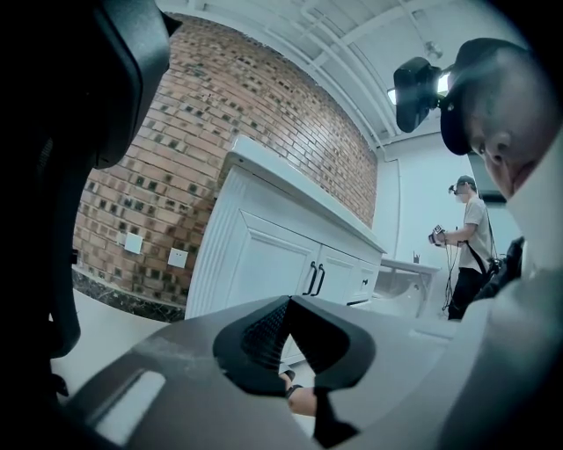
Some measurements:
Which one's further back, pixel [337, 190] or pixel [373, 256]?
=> pixel [337, 190]
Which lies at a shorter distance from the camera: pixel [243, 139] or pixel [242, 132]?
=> pixel [243, 139]
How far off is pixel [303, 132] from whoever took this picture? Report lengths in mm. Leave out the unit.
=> 962
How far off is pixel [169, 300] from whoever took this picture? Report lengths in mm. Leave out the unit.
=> 522
